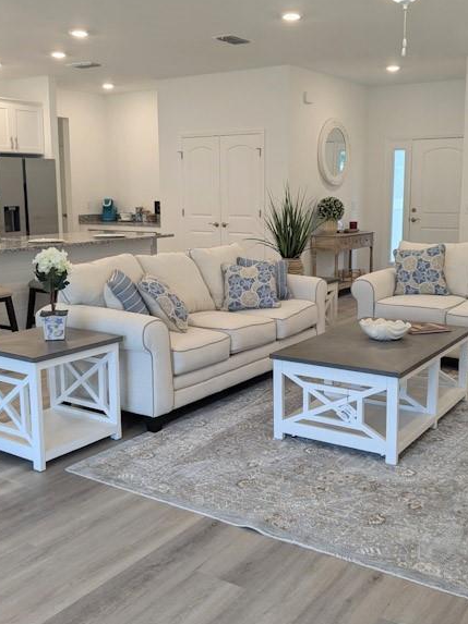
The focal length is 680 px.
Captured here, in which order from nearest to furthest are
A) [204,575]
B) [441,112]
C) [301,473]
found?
[204,575] < [301,473] < [441,112]

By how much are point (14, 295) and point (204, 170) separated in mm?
3259

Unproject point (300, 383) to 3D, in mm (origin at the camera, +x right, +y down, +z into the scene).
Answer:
(348, 376, 3555)

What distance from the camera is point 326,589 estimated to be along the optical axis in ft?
7.56

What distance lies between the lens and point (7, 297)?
5.31m

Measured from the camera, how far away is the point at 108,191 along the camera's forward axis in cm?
1016

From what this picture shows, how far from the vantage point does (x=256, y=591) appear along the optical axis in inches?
90.4

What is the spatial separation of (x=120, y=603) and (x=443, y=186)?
25.3 feet

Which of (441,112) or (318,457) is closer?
(318,457)

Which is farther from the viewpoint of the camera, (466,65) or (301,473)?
(466,65)

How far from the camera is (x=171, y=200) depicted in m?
8.62

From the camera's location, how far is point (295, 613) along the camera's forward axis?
2.18 meters

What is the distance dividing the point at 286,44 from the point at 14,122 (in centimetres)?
355

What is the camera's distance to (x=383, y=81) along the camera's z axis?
8650mm

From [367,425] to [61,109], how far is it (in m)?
7.38

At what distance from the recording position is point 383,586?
2311mm

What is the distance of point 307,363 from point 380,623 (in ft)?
5.02

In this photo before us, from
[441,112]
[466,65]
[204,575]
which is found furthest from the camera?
[441,112]

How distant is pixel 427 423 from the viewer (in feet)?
12.1

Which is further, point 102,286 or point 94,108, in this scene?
point 94,108

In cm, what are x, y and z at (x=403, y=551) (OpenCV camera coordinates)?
(63, 89, 251)

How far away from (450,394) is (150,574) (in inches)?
93.7

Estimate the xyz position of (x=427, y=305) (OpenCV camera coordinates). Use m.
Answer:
(1.46, -0.05, 5.10)
